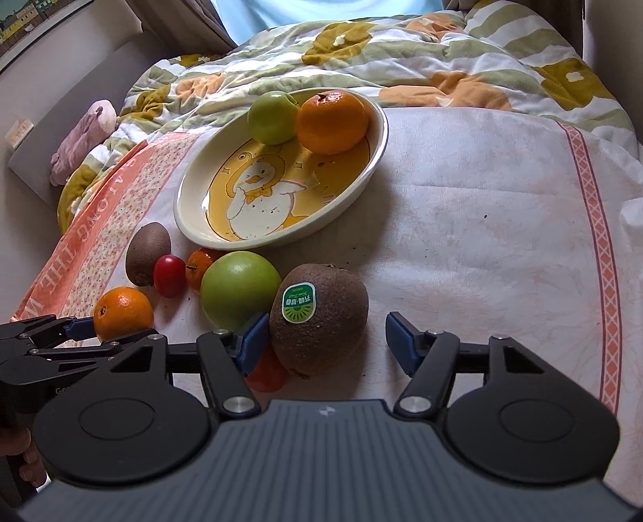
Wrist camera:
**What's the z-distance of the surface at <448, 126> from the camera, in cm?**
about 24.6 cm

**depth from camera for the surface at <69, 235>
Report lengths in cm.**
about 33.5 cm

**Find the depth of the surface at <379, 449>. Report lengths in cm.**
about 4.4 cm

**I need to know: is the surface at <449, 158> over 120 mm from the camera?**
yes

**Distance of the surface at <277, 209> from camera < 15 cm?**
no

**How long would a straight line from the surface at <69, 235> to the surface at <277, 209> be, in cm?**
about 36.5 cm

